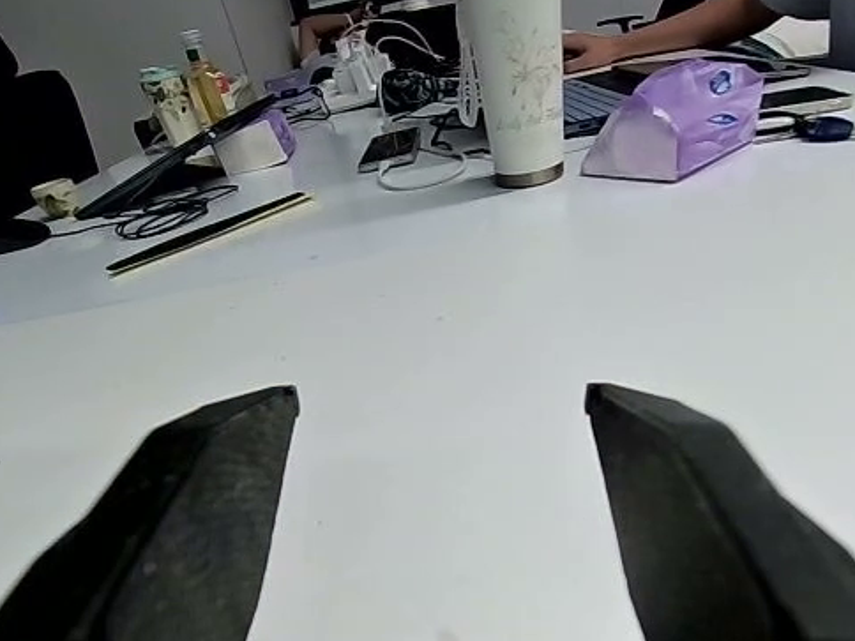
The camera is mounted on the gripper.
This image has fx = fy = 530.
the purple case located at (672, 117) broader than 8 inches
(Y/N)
N.
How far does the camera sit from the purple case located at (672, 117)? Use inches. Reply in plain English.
The z-distance from the camera to the purple case located at (672, 117) is 15.9 inches.
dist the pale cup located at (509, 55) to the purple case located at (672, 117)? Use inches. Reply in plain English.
The vector from the pale cup located at (509, 55) to the purple case located at (672, 117) has a length of 5.2 inches.
